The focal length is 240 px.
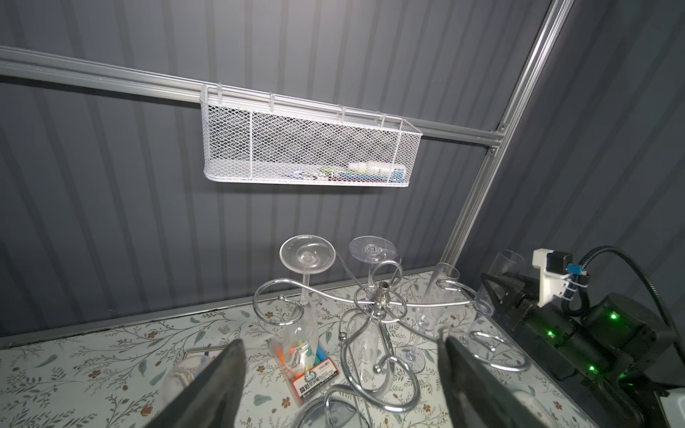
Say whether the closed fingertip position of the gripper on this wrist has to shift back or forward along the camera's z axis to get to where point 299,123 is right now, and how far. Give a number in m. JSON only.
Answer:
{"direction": "forward", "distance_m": 0.281}

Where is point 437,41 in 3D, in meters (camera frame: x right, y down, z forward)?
(0.207, -0.355, 0.527)

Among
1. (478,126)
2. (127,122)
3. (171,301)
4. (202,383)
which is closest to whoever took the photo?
(202,383)

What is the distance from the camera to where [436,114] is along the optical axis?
2.020 feet

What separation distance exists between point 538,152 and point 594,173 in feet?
0.43

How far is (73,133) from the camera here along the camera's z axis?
0.38 m

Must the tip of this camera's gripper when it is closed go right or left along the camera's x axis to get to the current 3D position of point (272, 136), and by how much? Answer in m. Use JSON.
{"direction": "left", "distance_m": 0.106}

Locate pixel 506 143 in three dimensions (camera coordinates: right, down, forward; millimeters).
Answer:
(486, -197, 713)

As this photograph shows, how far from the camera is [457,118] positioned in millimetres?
647

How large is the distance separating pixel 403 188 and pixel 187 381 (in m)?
0.63

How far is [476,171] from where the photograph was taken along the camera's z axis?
2.534 ft

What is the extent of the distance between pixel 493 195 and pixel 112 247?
99.1cm

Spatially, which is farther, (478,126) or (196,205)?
(478,126)

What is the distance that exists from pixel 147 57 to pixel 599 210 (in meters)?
0.93

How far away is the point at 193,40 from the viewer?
38.1 centimetres

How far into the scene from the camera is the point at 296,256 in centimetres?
29.7

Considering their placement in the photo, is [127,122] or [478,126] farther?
[478,126]

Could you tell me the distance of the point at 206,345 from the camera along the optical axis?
1.677 feet

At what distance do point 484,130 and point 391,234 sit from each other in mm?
394

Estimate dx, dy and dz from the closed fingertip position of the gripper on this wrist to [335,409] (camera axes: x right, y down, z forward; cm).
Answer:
(-1.3, 28.3, 34.6)

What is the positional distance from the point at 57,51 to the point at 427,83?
25.44 inches

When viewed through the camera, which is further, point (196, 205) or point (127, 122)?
point (196, 205)

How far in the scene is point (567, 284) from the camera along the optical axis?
0.40 metres

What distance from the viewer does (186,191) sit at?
480 millimetres

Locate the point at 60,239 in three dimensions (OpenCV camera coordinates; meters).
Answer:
(-0.517, 0.042, 0.438)

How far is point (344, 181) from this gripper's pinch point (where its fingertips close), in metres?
0.38

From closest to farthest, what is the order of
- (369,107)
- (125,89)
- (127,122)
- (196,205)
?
(125,89), (127,122), (196,205), (369,107)
